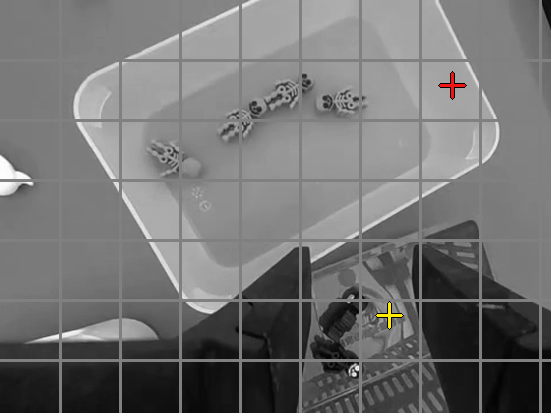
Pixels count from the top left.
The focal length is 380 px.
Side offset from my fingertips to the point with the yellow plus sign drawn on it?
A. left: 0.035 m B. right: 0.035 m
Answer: B
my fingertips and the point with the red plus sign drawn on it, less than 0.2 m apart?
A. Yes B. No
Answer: A
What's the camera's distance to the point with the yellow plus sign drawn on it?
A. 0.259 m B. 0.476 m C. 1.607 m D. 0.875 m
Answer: A
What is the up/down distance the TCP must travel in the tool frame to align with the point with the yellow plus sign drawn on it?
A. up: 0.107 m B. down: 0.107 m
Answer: B
